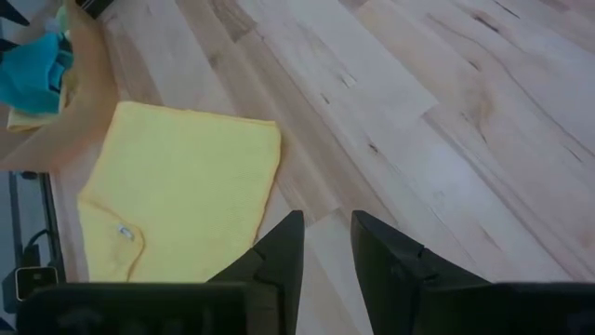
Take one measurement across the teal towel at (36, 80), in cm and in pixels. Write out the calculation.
Real span: about 11.1 cm
Opposite edges: (36, 40), (36, 113)
Span in pixels = 113 - 40 = 73 px
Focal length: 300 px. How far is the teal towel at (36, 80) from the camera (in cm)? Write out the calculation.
Distance from the camera = focal length * real span / span in pixels = 300 * 11.1 / 73 = 45.6 cm
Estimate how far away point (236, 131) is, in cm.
35.4
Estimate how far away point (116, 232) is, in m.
0.380
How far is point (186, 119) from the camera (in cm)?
39.1
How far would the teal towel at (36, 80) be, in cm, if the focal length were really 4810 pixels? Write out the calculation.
Distance from the camera = focal length * real span / span in pixels = 4810 * 11.1 / 73 = 731.4 cm
